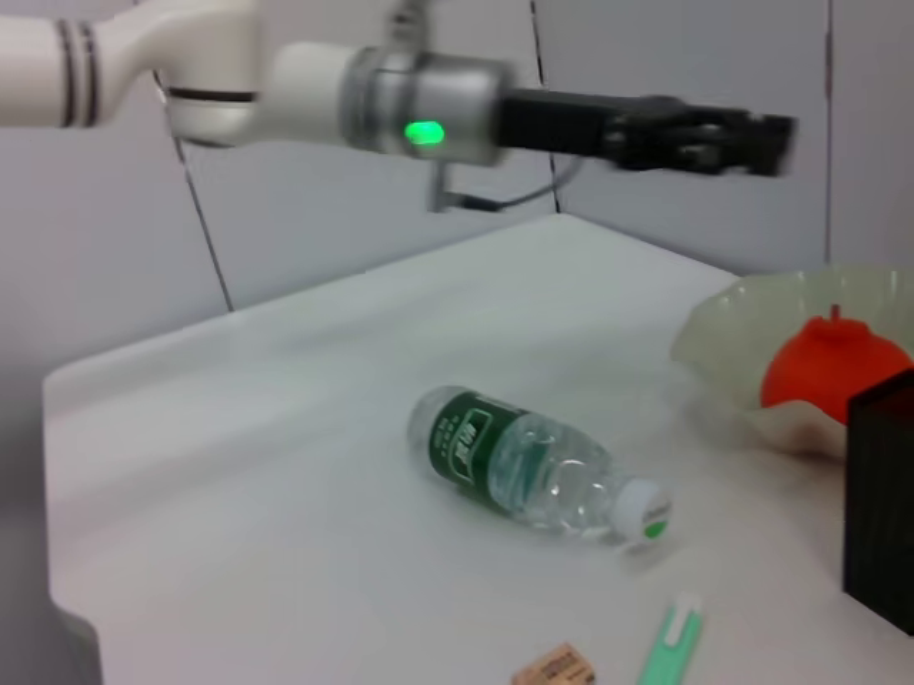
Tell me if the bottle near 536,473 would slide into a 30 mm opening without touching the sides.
No.
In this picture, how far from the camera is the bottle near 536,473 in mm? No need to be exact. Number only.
483
